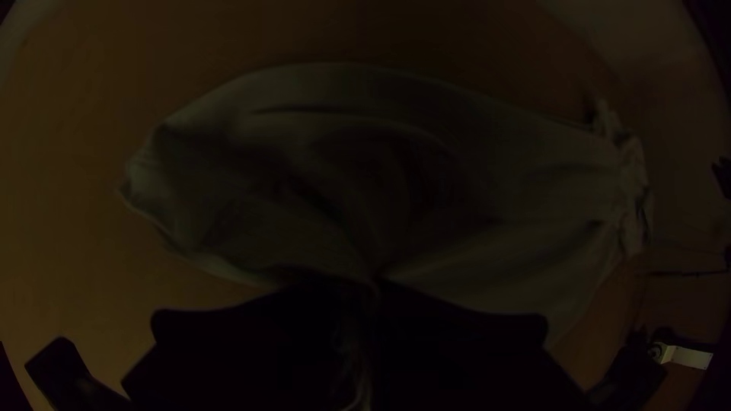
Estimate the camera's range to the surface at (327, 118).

about 111 mm

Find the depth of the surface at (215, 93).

about 107 mm

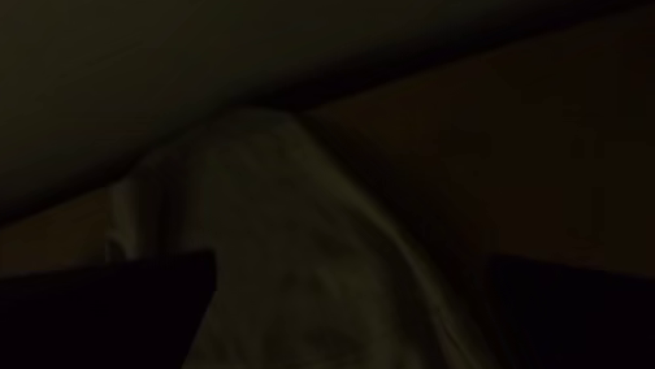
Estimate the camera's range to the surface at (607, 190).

about 162 mm

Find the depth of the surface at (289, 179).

about 217 mm

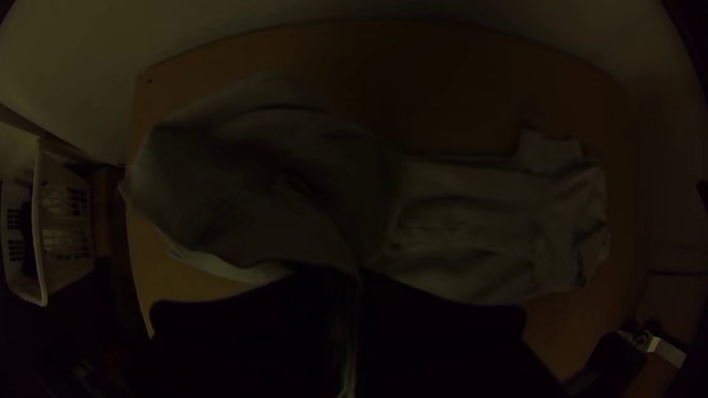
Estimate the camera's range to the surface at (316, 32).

about 279 mm

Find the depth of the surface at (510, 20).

about 276 mm

